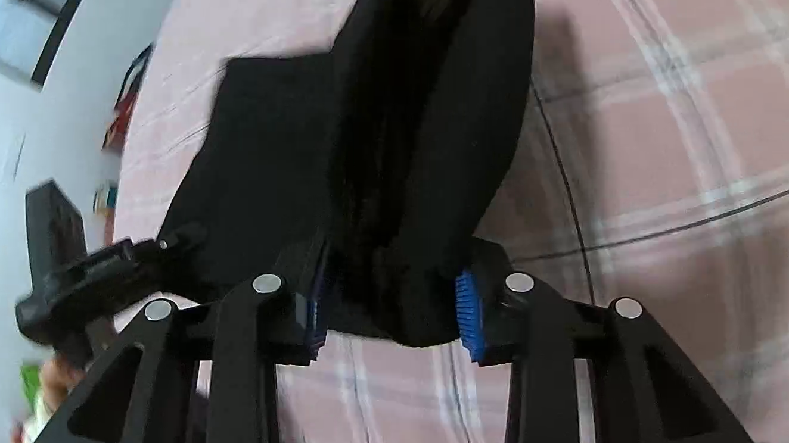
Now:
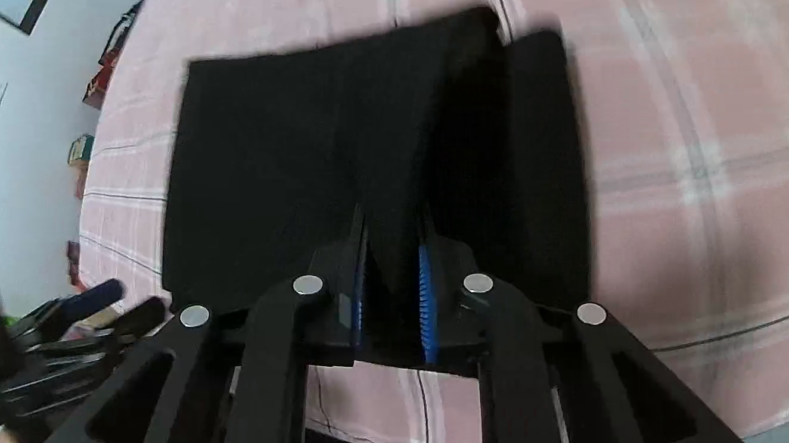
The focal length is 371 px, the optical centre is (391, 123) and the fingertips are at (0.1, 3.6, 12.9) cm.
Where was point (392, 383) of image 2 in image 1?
[432, 414]
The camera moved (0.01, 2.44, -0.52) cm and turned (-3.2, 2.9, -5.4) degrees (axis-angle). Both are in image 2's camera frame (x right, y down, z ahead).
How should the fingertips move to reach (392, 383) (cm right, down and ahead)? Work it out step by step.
Match in image 1: (432, 414)
Lens distortion: too large to triangulate
Depth by eye ≈ 18.3 cm
Right of the camera ≈ 0.0 cm
Down from the camera ≈ 15.7 cm
Offset = (right, down, depth) - fingertips = (0.0, 15.7, 18.3) - (0.1, 3.6, 12.9) = (-0.1, 12.1, 5.4) cm
If I closed now, would that point be between the fingertips? no
